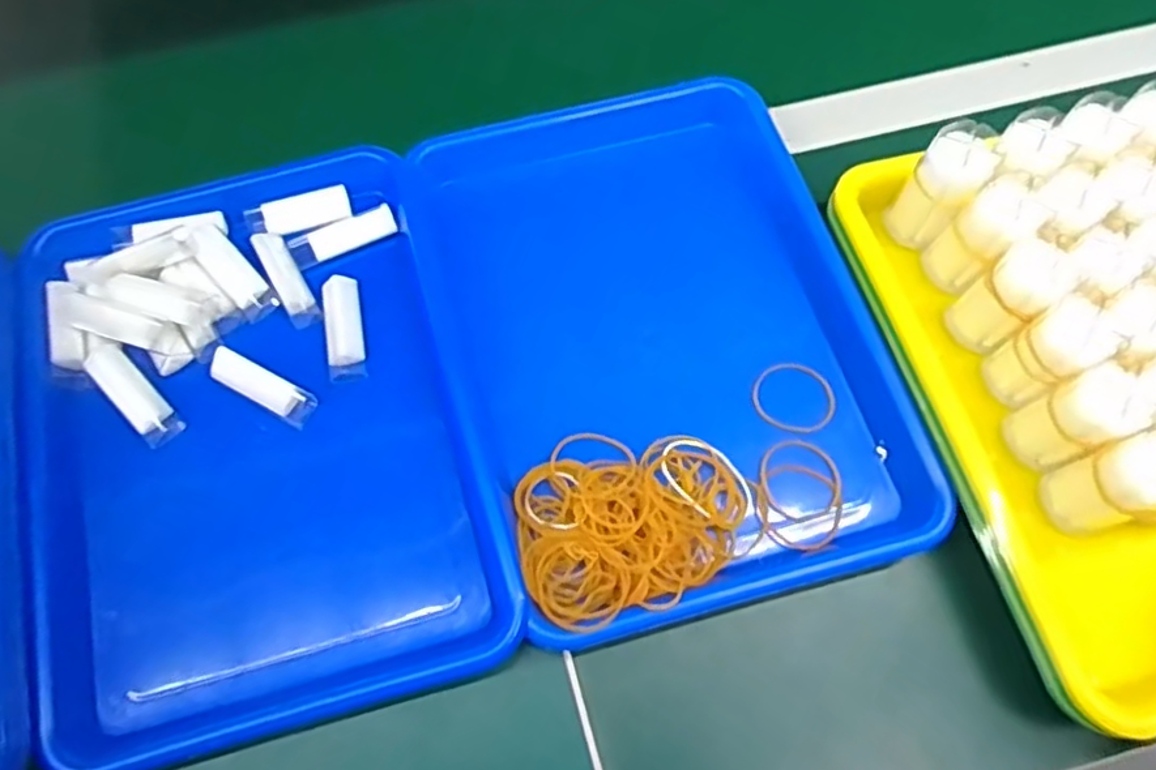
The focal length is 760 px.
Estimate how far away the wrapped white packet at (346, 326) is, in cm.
46.9
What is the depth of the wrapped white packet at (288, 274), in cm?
47.9
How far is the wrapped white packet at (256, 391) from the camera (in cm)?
45.5
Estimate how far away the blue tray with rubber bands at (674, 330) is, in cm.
46.9
